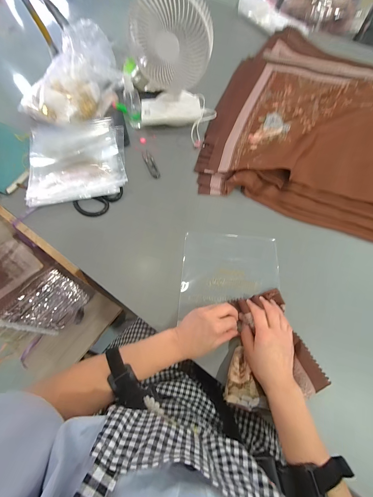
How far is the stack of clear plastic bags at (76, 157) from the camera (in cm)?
56.2
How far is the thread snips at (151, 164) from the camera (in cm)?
57.6
